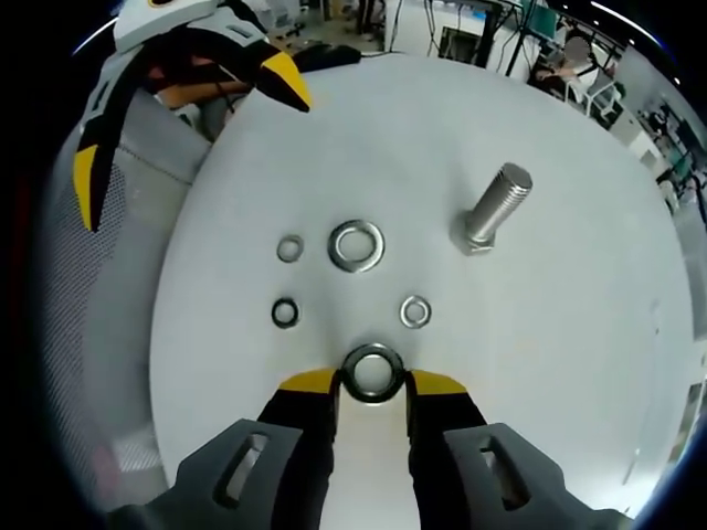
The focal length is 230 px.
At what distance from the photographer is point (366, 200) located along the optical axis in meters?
0.157

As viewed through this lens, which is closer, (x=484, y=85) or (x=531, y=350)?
(x=531, y=350)

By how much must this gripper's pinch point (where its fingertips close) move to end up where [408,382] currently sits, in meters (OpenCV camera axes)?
(0.017, -0.010, -0.027)

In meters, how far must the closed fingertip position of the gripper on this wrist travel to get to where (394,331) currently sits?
0.031

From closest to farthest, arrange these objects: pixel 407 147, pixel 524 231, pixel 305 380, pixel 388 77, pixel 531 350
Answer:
pixel 305 380 → pixel 531 350 → pixel 524 231 → pixel 407 147 → pixel 388 77

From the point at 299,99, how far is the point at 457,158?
13.4cm

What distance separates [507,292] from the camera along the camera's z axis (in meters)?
0.132

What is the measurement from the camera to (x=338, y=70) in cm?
24.2

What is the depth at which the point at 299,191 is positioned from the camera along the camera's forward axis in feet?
0.530

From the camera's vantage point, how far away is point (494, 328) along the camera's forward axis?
0.125 meters

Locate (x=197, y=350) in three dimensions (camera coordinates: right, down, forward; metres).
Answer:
(-0.112, 0.055, 0.124)

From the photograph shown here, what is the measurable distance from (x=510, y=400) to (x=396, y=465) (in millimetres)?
80

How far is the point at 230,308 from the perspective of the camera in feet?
0.438

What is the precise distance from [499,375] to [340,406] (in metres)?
0.096

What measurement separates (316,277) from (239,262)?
0.057 meters

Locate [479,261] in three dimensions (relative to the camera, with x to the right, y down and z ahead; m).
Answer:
(0.077, -0.006, 0.140)

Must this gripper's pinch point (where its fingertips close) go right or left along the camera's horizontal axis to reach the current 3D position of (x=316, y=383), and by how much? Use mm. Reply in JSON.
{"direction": "left", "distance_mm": 23}

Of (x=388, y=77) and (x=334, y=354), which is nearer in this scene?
(x=334, y=354)

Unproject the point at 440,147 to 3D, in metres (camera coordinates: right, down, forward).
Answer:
(0.068, -0.107, 0.177)

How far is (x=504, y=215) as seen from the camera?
0.104m

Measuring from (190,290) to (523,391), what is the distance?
239 mm

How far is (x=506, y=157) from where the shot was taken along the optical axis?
17.6cm

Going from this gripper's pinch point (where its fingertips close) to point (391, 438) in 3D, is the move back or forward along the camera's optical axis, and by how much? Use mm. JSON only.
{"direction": "back", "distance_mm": 20}

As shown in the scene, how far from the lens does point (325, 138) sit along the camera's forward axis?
0.598ft

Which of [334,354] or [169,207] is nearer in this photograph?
[334,354]

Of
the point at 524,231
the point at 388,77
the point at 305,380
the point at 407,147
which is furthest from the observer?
the point at 388,77
